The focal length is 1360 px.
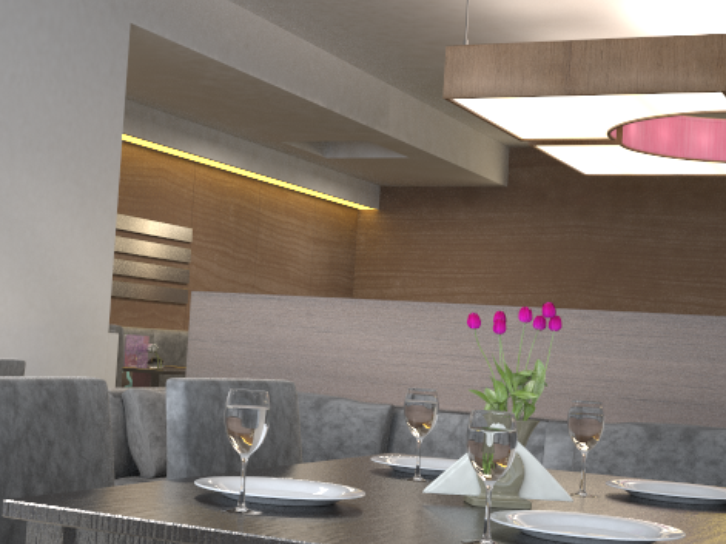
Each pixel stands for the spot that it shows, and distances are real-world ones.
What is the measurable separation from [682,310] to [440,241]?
78.6 inches

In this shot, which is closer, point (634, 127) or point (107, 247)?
point (107, 247)

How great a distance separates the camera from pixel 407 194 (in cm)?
1142

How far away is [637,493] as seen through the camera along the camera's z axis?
2072mm

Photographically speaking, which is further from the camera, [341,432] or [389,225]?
[389,225]

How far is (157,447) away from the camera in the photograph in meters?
4.60

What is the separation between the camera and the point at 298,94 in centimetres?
748

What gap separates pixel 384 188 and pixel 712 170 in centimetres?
427

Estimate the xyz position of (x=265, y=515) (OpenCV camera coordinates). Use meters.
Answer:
(-0.11, 0.28, 1.55)

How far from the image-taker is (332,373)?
5164mm

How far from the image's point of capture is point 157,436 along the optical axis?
4620 mm

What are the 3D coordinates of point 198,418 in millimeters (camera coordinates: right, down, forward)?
(-274, 243, 2247)

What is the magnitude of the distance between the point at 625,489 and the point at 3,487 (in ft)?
2.98

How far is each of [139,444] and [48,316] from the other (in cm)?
105

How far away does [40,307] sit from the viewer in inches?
211

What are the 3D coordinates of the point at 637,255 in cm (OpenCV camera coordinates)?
(209, -13, 1066)

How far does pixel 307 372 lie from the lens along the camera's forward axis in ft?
17.1

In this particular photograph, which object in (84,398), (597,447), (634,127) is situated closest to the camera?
(84,398)

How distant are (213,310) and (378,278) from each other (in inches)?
241

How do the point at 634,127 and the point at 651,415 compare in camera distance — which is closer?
the point at 651,415

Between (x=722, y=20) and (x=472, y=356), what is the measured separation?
2.67m

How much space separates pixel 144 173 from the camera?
8.43m

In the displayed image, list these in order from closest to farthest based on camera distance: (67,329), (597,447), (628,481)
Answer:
(628,481)
(597,447)
(67,329)
